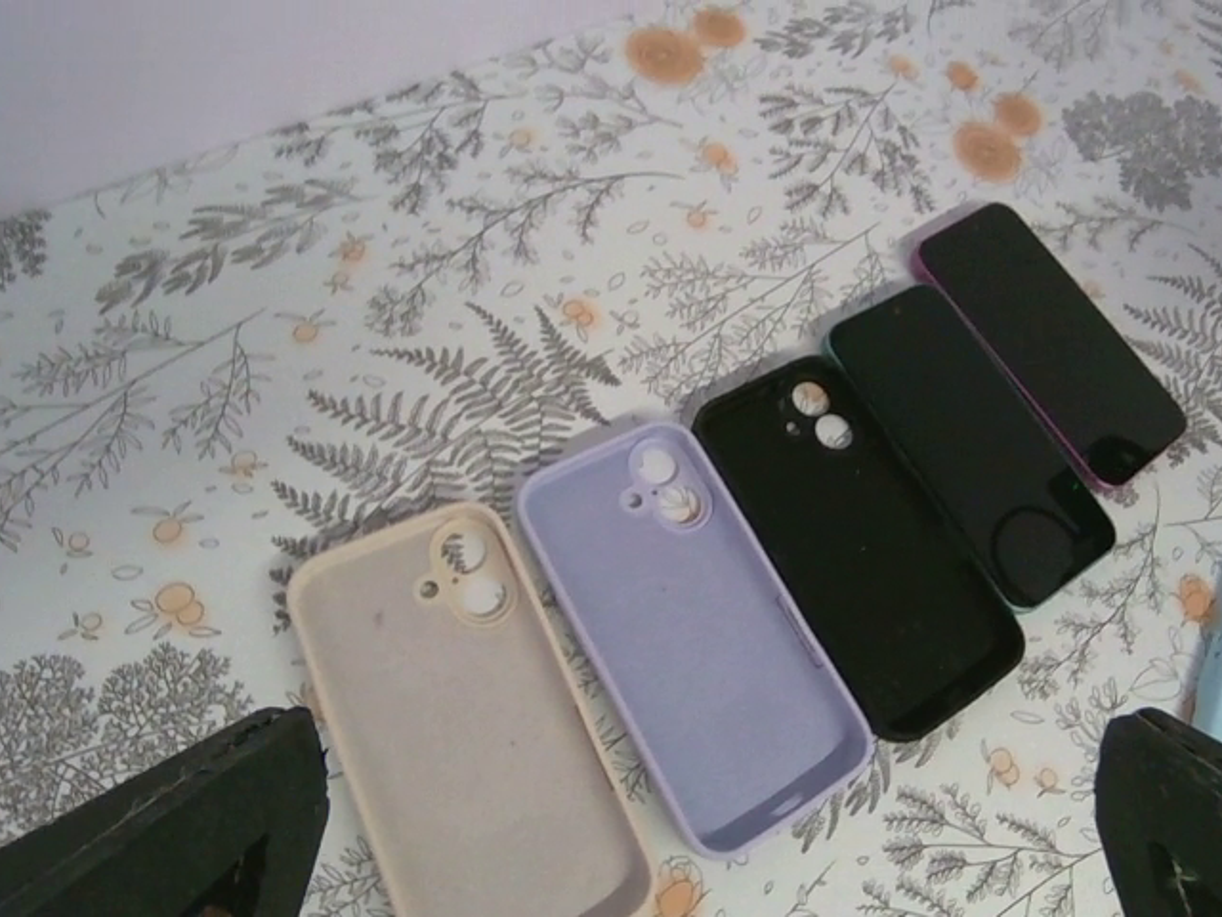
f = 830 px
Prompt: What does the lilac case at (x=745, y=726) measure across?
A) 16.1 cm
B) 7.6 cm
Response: B

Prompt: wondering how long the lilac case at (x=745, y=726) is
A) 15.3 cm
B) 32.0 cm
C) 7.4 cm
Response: A

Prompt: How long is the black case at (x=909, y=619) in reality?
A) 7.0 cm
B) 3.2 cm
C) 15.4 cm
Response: C

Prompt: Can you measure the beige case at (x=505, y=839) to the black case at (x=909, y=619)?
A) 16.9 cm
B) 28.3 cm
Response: A

